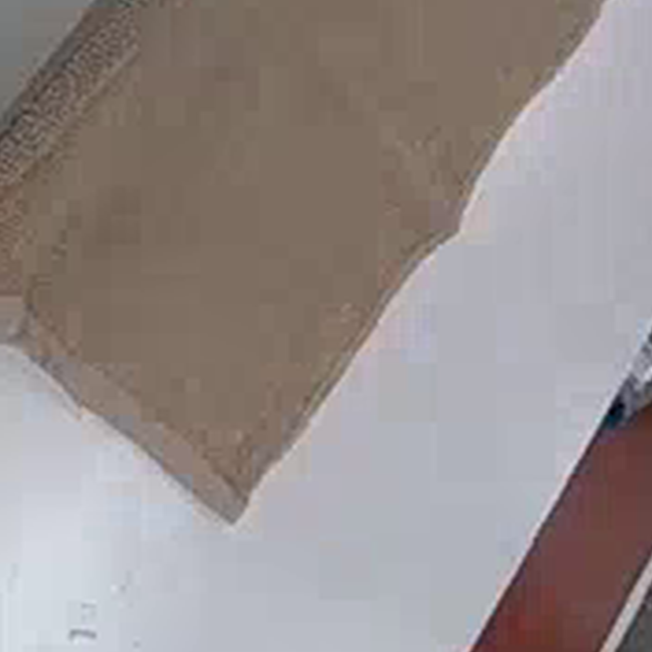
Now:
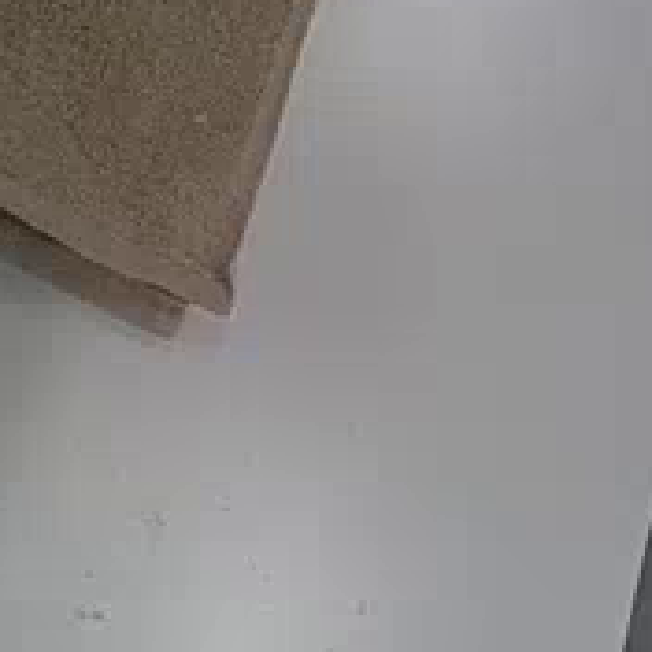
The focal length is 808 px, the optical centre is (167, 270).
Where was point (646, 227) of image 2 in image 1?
[527, 479]
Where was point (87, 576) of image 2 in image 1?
[151, 643]
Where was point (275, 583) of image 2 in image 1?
out of view
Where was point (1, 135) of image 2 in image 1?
[215, 363]
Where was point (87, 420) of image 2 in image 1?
[187, 545]
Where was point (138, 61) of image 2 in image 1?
[300, 325]
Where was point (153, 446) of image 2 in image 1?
[215, 568]
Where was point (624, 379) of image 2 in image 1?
[478, 574]
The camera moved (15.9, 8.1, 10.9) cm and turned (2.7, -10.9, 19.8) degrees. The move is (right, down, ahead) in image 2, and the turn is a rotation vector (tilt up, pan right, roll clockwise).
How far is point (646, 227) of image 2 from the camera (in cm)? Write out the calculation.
Match in image 1: (527, 479)
Lens distortion: small
With the camera's turn undone = (527, 479) rotated by (-2.7, 10.9, -19.8) degrees = (800, 366)
Disparity in x = 800 - 646 = 154 px
Pixels from centre = 800 - 167 = 633 px
Depth = (focal length × move right - pixels from centre × move ahead) / disparity = (808 × 15.9 - 633 × 10.9) / 154 = (12847.2 - 6899.7) / 154 = 5947.5 / 154 = 38.6 cm
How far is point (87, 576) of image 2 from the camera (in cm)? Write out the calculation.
Match in image 1: (151, 643)
Lens distortion: small
With the camera's turn undone = (151, 643) rotated by (-2.7, 10.9, -19.8) degrees = (447, 657)
Disparity in x = 447 - 87 = 360 px
Pixels from centre = 447 - 167 = 280 px
Depth = (focal length × move right - pixels from centre × move ahead) / disparity = (808 × 15.9 - 280 × 10.9) / 360 = (12847.2 - 3052) / 360 = 9795.2 / 360 = 27.2 cm
